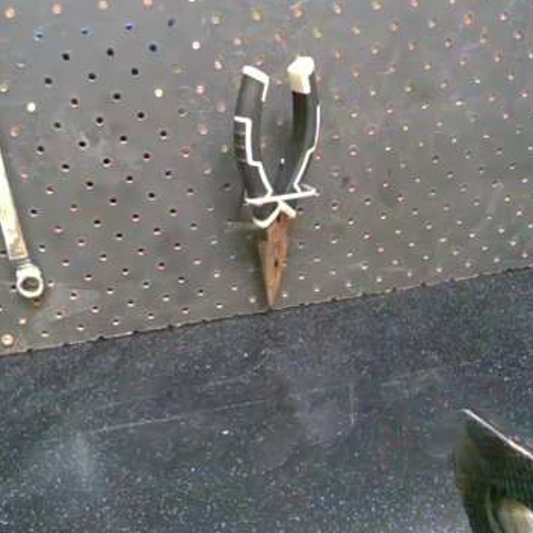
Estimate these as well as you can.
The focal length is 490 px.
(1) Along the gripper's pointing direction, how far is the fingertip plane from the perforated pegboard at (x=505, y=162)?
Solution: 11.8 in in the pointing direction.
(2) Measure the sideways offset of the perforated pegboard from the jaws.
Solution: Probably 8.1 in right.
